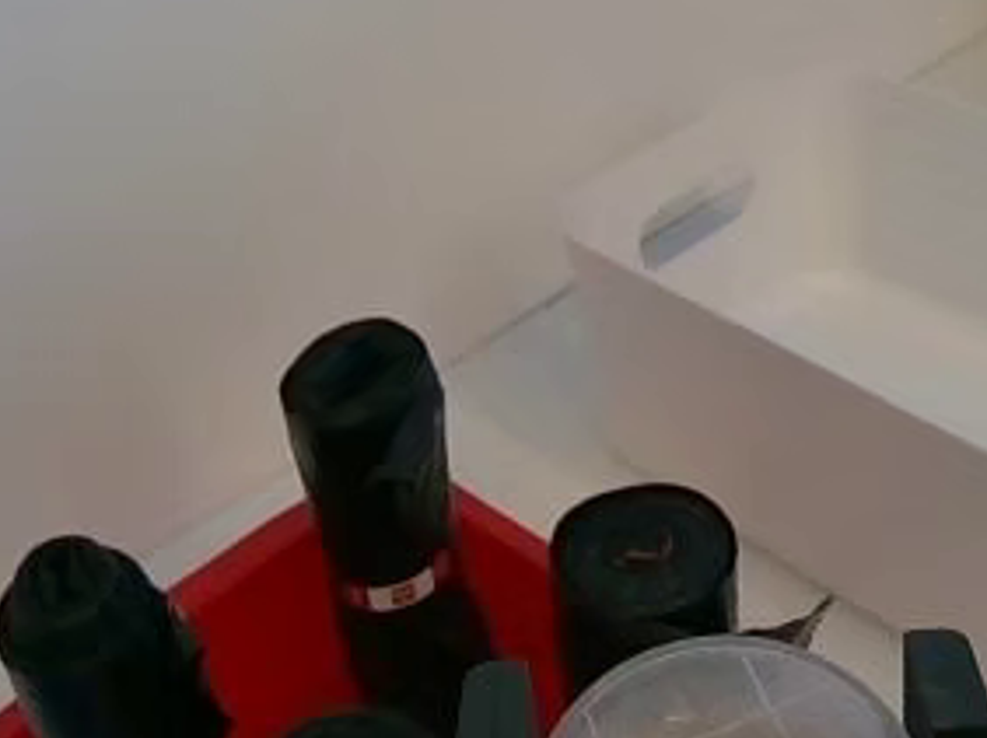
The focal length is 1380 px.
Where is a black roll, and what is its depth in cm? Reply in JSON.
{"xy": [645, 550], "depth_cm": 33.4}
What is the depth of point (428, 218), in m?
0.612
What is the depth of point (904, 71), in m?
0.899
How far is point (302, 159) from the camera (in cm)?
54.5
